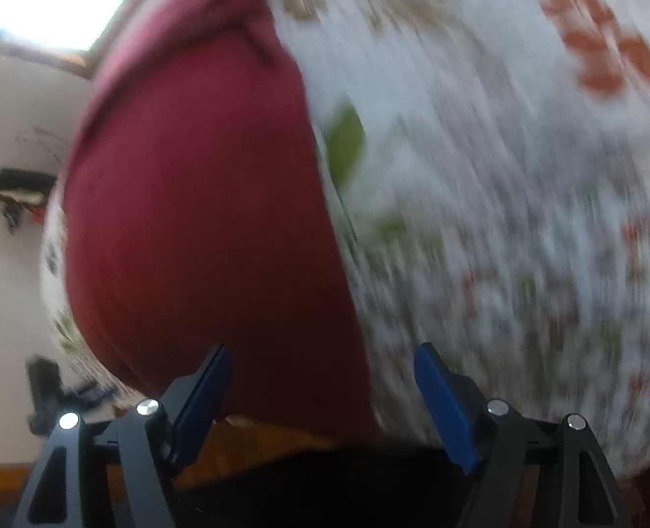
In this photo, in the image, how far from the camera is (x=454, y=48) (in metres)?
0.151

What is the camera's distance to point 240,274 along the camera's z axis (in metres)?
0.167

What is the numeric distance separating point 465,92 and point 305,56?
11.7 cm

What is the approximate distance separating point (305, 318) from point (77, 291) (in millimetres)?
284

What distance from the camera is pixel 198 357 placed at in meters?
0.201

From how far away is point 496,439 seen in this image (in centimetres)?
5.6

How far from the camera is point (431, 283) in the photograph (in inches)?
6.27

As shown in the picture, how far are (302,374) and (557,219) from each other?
0.569 ft

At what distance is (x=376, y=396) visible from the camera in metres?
0.179

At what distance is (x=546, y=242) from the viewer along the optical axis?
124 mm

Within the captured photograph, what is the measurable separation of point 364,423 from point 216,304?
0.130 m

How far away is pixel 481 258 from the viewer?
148mm

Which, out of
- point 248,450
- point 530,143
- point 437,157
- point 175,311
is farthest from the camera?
point 248,450

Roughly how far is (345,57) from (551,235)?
180 millimetres

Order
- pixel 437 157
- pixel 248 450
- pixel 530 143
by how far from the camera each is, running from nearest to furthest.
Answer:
pixel 530 143
pixel 437 157
pixel 248 450

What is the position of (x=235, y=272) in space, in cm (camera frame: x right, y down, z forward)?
(-5.2, 0.5, 16.8)

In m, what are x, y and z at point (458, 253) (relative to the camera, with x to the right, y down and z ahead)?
(0.073, -0.006, 0.153)

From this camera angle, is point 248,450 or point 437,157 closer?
point 437,157

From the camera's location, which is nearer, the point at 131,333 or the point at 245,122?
the point at 245,122

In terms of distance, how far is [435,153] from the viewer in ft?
0.525

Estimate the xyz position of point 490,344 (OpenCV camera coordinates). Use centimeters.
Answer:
(9.5, 4.6, 14.9)

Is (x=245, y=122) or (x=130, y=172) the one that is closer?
(x=245, y=122)

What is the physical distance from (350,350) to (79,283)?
0.968 ft
